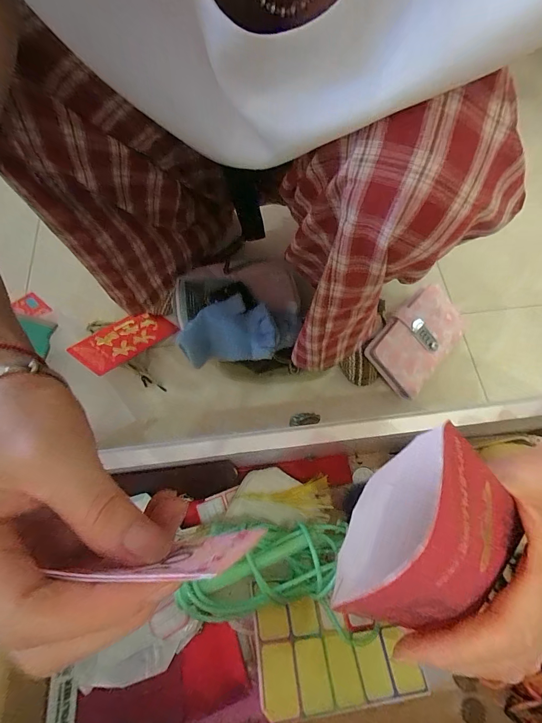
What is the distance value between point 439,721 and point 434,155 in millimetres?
419

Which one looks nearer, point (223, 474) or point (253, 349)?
point (223, 474)

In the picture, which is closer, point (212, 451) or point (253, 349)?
point (212, 451)

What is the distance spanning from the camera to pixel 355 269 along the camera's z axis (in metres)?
0.24

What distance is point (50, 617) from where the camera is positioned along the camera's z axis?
0.10 metres

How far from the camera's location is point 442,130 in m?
0.16

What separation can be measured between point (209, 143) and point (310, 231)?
9.1 centimetres

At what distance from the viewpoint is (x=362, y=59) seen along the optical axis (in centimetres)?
15.3

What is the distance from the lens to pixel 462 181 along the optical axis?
176 mm

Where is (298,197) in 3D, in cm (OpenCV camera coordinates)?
(2.1, -12.8, 26.0)

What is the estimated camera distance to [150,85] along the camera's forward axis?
0.20 m

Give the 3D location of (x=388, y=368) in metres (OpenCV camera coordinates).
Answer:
(0.182, 0.010, 0.511)

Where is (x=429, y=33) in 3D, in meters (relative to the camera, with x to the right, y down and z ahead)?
(0.067, -0.139, 0.140)

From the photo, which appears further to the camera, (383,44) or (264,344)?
(264,344)

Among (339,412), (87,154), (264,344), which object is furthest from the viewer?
(339,412)

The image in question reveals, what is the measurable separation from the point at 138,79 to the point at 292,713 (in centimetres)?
41.9

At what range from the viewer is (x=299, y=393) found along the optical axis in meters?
0.54

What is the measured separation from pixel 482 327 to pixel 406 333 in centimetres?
18.3

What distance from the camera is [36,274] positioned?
1.724 ft

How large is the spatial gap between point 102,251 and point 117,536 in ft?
1.17

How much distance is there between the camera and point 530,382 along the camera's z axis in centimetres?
55.9

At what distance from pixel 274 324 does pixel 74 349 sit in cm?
31.5

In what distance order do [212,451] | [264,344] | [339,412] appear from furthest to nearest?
1. [339,412]
2. [264,344]
3. [212,451]
